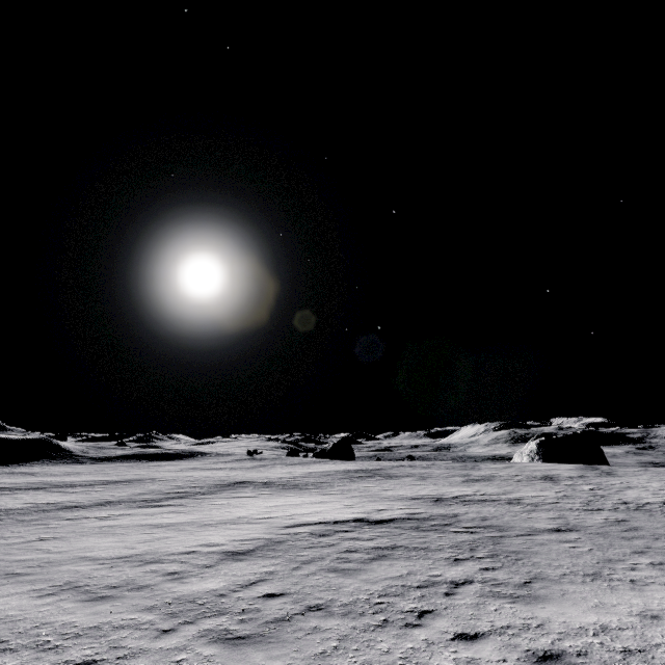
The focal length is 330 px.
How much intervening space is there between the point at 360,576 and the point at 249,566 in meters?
3.20

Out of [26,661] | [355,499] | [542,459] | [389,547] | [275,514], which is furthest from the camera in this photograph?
[542,459]

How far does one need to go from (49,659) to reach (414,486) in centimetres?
2901

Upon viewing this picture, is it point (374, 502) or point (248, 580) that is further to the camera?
point (374, 502)

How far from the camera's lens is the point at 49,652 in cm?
532

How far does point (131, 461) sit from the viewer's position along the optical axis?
2805 inches

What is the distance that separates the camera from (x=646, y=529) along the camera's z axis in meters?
13.6

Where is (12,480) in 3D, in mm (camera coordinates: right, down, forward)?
(-37957, 17590, 39500)

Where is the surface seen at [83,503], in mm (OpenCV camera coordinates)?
(-17974, 12346, 24016)

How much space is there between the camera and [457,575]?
8.64 metres

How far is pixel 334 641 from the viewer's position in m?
5.56

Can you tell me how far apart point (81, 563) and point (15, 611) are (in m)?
3.71

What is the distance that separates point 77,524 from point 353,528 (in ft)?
46.8

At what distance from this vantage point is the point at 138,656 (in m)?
5.18

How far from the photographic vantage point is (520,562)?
960cm

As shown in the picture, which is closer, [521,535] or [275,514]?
[521,535]

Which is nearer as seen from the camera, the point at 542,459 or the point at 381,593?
the point at 381,593

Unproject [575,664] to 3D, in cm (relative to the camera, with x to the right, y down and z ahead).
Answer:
(357, 488, 489)

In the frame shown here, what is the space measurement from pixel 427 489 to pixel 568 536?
16.1 meters

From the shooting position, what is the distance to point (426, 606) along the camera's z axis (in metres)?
6.87

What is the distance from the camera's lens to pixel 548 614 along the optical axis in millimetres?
6457

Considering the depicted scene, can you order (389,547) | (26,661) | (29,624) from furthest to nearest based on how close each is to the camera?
(389,547) > (29,624) > (26,661)

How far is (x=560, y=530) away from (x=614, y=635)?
948 cm
